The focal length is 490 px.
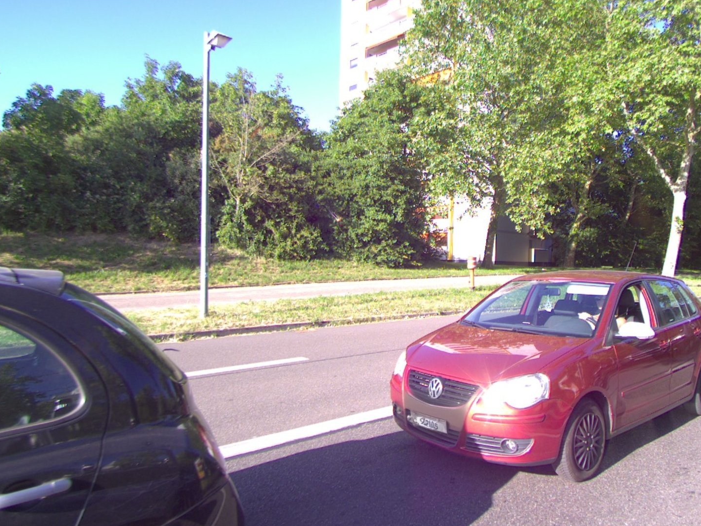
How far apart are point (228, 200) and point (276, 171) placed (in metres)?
2.44

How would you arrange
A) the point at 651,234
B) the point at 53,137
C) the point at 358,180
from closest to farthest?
the point at 53,137 < the point at 358,180 < the point at 651,234

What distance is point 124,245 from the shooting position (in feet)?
64.6

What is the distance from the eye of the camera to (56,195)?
1935 centimetres

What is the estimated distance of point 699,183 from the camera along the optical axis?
45.2 m

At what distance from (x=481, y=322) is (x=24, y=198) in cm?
2046

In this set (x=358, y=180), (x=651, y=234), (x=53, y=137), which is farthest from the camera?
(x=651, y=234)

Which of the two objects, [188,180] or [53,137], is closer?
[53,137]

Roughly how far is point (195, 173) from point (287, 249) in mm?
5119

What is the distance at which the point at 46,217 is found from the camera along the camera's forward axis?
19697mm

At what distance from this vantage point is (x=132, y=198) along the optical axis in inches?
809

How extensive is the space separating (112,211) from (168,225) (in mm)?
2206

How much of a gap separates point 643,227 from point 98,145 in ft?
135

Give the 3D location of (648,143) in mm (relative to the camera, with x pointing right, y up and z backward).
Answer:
(15171, 5851, -24016)

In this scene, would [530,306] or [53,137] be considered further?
[53,137]

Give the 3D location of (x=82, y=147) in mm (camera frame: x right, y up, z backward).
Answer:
(-12267, 5097, -23043)

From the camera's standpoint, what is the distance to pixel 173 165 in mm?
22097

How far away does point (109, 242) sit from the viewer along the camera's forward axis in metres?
19.5

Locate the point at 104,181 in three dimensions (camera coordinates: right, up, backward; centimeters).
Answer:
(-1013, 325, -2071)

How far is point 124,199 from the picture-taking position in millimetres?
20810

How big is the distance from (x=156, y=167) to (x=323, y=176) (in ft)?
24.7

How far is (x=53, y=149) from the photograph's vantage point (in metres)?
18.9

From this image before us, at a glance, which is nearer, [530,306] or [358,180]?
[530,306]
